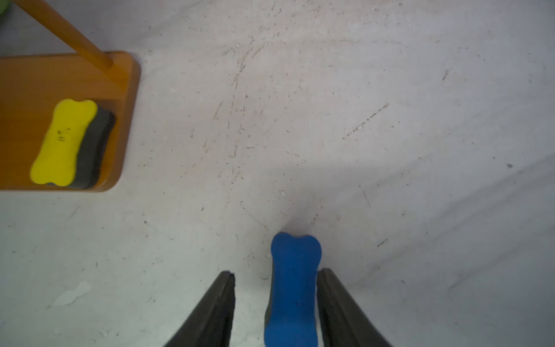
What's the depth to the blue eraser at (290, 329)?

The depth is 12.8 cm.

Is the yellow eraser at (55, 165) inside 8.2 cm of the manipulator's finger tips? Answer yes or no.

No

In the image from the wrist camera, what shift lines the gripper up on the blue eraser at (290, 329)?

It needs 1.0 cm to the right and 5.7 cm down.

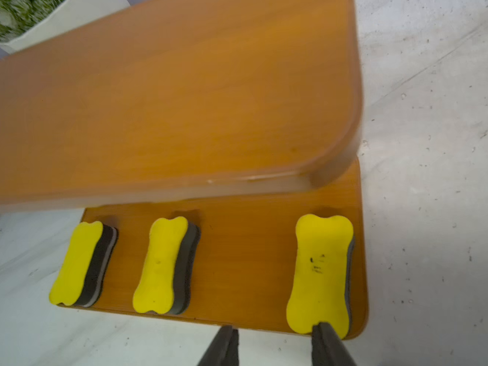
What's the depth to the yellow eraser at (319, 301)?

The depth is 15.1 cm.

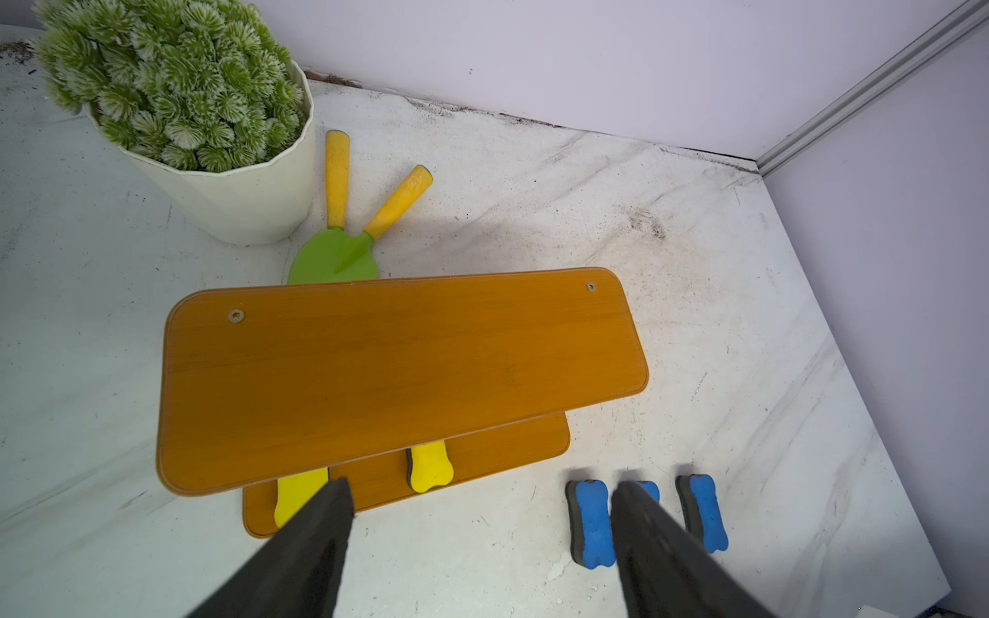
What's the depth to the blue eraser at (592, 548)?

The depth is 32.9 cm.

